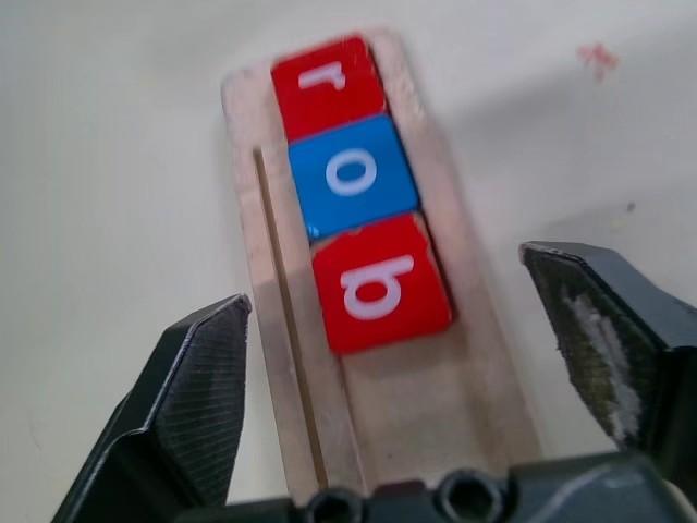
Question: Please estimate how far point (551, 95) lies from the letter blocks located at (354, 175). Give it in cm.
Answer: About 6.6 cm.

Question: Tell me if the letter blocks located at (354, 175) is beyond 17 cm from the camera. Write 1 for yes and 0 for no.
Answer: 0

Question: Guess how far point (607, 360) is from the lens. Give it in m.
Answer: About 0.071 m.

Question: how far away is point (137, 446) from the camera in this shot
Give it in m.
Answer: About 0.061 m.

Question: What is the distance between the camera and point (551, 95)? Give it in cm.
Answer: About 12.8 cm.

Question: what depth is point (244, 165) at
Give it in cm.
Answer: About 12.8 cm.

